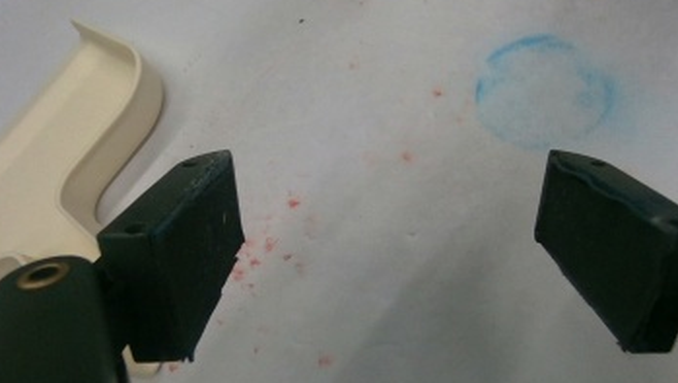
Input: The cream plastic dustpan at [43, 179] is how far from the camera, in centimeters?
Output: Its depth is about 21.8 centimeters.
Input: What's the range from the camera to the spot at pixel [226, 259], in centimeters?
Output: The camera is 10.1 centimeters from the spot at pixel [226, 259].
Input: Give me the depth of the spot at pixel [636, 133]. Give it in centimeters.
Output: Close to 12.8 centimeters.
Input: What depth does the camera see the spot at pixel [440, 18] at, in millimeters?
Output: Looks like 177 millimeters.
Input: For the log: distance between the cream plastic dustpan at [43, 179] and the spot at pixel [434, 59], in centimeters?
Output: It comes to 19.7 centimeters.
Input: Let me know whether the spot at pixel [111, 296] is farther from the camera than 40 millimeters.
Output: yes
